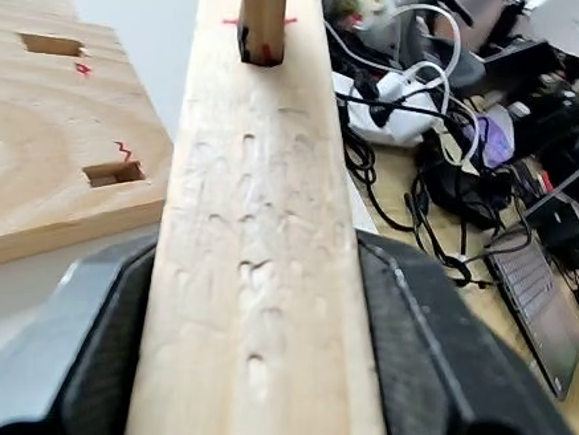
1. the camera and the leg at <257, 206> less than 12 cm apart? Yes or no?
Yes
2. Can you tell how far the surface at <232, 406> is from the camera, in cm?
It's about 6.6 cm away.
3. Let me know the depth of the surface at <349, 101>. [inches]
The depth is 21.2 in.
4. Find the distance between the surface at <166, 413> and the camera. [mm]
That's 65 mm.
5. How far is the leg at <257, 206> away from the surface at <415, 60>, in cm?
Roughly 63.0 cm in a straight line.
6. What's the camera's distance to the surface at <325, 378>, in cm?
Its depth is about 7.0 cm.
